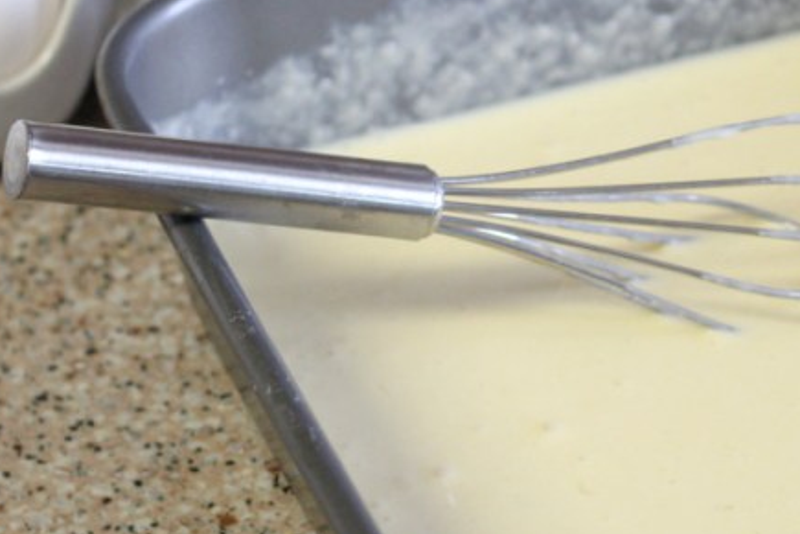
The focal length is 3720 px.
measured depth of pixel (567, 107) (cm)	68.0
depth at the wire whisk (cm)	64.2
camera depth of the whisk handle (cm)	58.4
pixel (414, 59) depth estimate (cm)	66.3
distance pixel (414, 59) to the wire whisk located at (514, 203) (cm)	3.8
